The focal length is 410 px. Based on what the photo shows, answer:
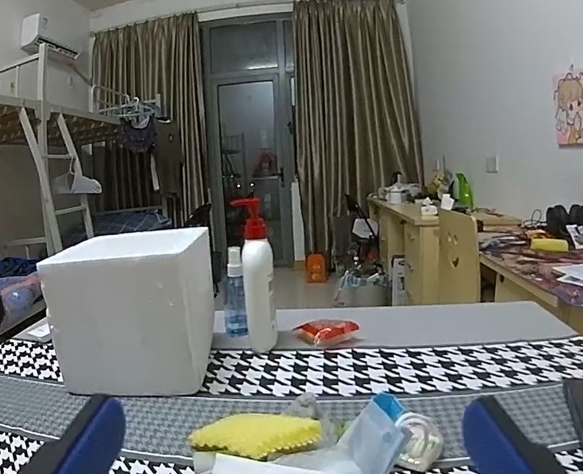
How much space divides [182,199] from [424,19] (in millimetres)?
2879

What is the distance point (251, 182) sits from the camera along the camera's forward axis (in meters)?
4.20

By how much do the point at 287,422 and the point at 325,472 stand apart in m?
0.06

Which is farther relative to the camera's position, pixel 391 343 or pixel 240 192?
pixel 240 192

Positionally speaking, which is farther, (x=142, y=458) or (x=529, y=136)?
(x=529, y=136)

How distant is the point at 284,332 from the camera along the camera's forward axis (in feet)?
1.93

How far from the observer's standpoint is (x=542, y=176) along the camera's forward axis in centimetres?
163.0

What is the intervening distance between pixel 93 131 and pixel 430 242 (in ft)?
8.90

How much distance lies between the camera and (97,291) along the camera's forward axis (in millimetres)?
390

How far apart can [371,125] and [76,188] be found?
9.064ft

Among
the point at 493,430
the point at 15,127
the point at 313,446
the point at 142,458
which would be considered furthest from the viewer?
the point at 15,127

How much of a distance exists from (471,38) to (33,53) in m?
3.52

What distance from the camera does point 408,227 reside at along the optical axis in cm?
219.2

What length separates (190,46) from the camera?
382.8 centimetres

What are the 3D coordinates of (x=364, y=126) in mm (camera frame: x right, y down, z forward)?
(695, -1077, 3853)

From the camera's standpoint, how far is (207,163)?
4.08m

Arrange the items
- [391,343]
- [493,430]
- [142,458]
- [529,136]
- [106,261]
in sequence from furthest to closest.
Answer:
[529,136] → [391,343] → [106,261] → [142,458] → [493,430]

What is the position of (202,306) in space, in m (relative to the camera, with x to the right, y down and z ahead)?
(-0.106, 0.081, 0.478)

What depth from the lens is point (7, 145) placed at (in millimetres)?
2703

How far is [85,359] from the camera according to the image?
401 millimetres

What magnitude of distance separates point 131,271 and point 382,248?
283.6 centimetres

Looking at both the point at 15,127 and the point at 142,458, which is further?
the point at 15,127

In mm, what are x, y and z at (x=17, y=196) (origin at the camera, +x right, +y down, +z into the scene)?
(-2236, -390, 2828)
